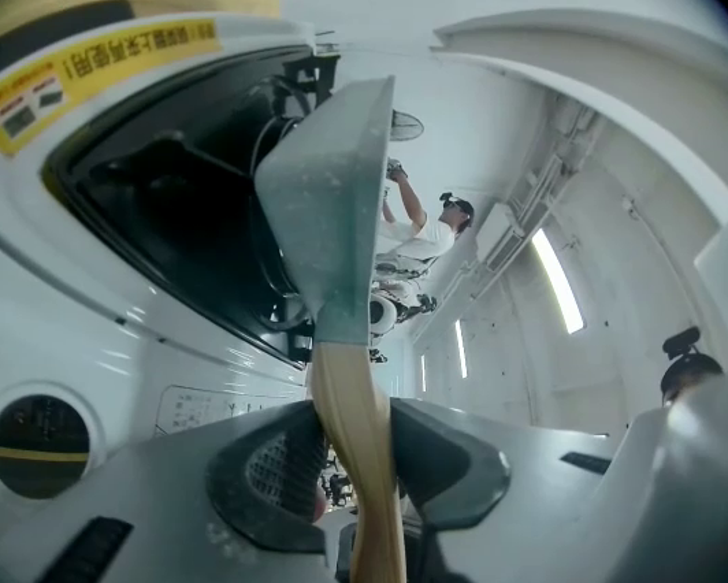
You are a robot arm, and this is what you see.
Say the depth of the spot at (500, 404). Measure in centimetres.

321.7 cm

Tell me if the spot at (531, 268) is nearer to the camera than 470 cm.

yes

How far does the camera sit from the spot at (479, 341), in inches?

167.0 in

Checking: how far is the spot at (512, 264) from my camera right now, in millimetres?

3158 mm

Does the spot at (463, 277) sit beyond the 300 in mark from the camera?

no

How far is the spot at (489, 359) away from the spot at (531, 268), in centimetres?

206.8 cm

